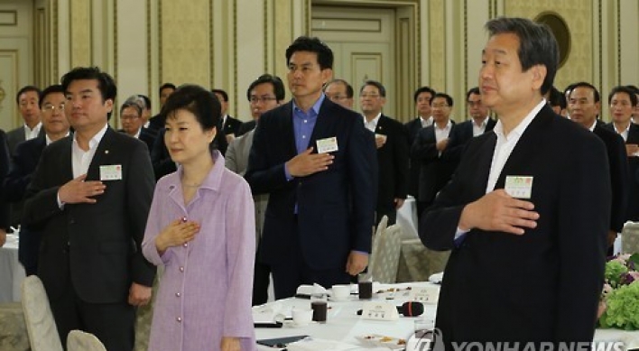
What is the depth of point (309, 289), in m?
4.352
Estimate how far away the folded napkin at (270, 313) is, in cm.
387.1
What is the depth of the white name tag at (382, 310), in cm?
384.8
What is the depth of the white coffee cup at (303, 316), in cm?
372.7
